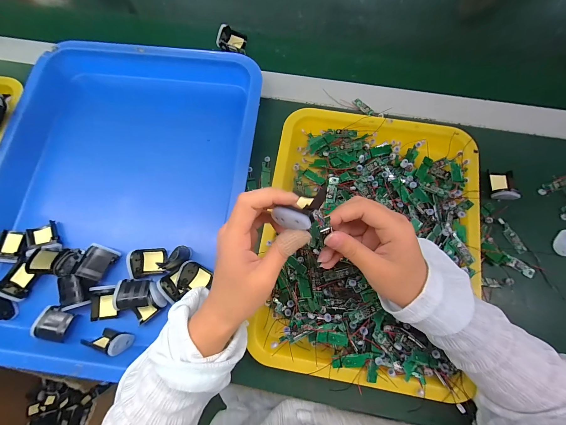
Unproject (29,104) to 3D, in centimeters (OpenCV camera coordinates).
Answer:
(-36.2, -15.4, 35.6)

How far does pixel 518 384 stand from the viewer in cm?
21.9

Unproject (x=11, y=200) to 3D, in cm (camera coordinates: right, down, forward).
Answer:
(-37.6, -1.7, 34.4)

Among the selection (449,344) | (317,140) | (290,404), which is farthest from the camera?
(317,140)

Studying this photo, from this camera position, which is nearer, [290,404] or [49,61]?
[290,404]

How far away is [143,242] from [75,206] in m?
0.115

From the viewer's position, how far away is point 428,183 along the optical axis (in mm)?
324

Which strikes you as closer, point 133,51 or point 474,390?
point 474,390

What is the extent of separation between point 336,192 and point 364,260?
143 mm

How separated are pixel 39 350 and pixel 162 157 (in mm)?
314

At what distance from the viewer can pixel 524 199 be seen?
385 mm

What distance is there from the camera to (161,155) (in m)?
0.452

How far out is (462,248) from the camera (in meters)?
0.294

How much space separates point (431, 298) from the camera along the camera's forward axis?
20.2cm

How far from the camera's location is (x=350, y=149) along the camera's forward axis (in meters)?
0.347

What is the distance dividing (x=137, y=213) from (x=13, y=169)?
0.541 ft

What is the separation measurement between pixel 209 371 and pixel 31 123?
0.424 meters

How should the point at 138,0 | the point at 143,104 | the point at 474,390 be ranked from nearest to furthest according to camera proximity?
the point at 474,390 → the point at 143,104 → the point at 138,0

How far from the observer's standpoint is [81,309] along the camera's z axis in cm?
31.2

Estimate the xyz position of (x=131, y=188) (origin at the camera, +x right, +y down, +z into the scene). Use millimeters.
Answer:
(-272, -44, 447)

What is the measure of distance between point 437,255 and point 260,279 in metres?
0.189

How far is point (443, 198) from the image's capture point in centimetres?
31.3
